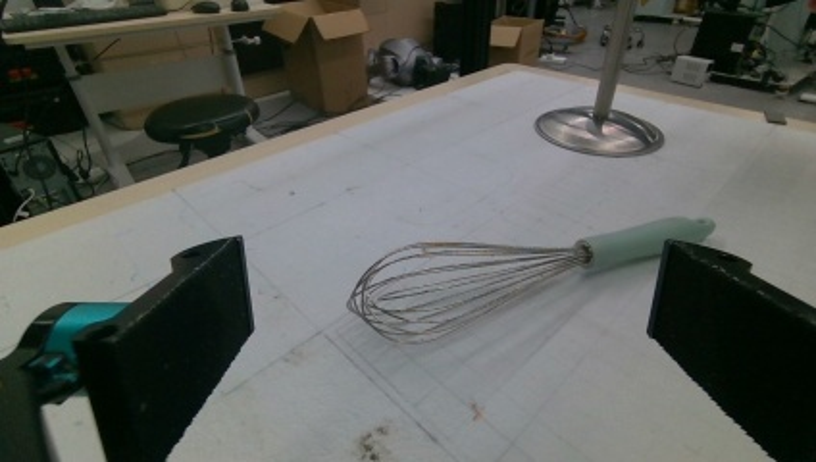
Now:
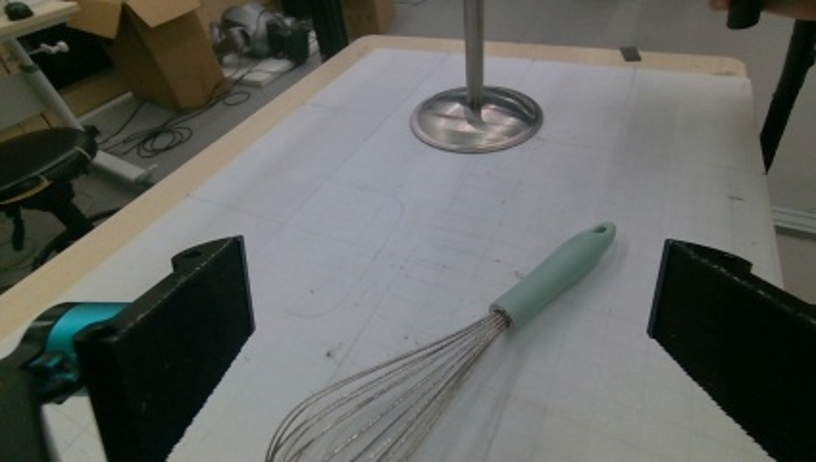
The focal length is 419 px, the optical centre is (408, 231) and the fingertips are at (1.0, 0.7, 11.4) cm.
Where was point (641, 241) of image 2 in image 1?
[740, 246]
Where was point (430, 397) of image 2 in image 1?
[502, 285]
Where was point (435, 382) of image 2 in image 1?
[511, 276]
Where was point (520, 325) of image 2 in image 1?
[599, 270]
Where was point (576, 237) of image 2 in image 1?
[675, 218]
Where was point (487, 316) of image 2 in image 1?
[572, 248]
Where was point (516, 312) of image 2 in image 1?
[600, 251]
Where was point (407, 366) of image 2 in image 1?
[491, 252]
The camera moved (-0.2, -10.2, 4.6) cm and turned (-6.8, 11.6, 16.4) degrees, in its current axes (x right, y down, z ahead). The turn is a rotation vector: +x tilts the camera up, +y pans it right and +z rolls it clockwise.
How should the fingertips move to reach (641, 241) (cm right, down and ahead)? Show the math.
Same point in image 1: (740, 246)
Lens distortion: small
Corrected for the turn = (740, 246) rotated by (6.8, -11.6, -16.4) degrees = (609, 125)
Disparity in y = 125 - 241 = -116 px
Pixels from centre = 125 - 231 = -106 px
Depth = (focal length * move down - pixels from centre * move ahead) / disparity = (419 * (-10.2) - (-106) * 4.6) / (-116) = (-4273.8 - (-487.6)) / (-116) = -3786.2 / (-116) = 32.6 cm
Right of the camera ≈ 18.3 cm
Down from the camera ≈ 0.8 cm
From the fingertips = (right, down, depth) - fingertips = (18.3, 0.8, 32.6) - (1.0, 0.7, 11.4) = (17.3, 0.1, 21.2) cm
If I closed now, would that point be between the fingertips? no
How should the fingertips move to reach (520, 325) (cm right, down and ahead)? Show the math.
Same point in image 1: (599, 270)
Lens distortion: small
Corrected for the turn = (599, 270) rotated by (6.8, -11.6, -16.4) degrees = (501, 179)
Disparity in y = 179 - 325 = -146 px
Pixels from centre = 179 - 231 = -52 px
Depth = (focal length * move down - pixels from centre * move ahead) / disparity = (419 * (-10.2) - (-52) * 4.6) / (-146) = (-4273.8 - (-239.2)) / (-146) = -4034.6 / (-146) = 27.6 cm
Right of the camera = (x - centre x) * depth / focal length = (520 - 408) * 27.6 / 419 = 7.4 cm
Down from the camera = (y - centre y) * depth / focal length = (325 - 231) * 27.6 / 419 = 6.2 cm
From the fingertips = (right, down, depth) - fingertips = (7.4, 6.2, 27.6) - (1.0, 0.7, 11.4) = (6.4, 5.5, 16.2) cm
If I closed now, would that point be between the fingertips? no
